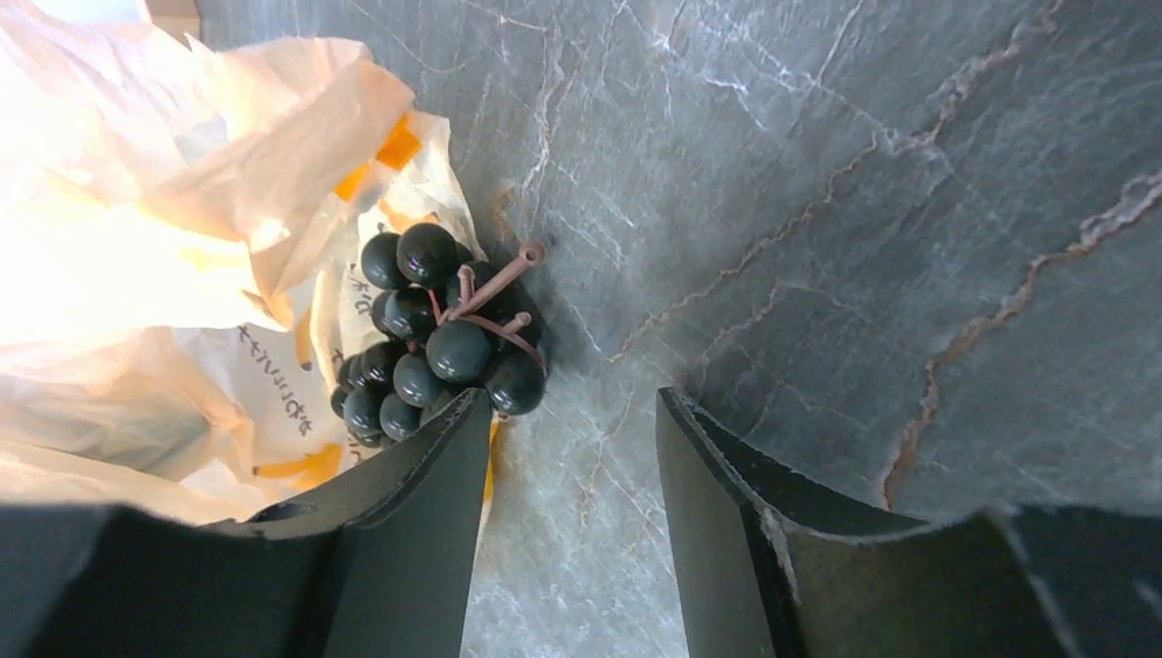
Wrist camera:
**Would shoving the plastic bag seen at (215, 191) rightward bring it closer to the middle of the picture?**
Yes.

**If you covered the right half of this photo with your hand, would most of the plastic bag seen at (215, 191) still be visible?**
Yes.

